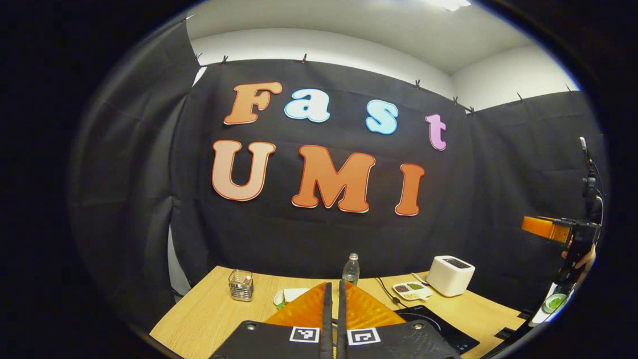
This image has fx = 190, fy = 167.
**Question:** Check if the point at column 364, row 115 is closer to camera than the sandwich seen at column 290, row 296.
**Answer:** no

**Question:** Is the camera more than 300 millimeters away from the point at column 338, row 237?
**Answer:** yes

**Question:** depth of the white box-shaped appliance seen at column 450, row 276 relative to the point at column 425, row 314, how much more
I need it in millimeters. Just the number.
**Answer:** 116

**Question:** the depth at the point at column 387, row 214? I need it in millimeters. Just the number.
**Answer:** 806

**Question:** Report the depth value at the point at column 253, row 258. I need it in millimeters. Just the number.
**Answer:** 776

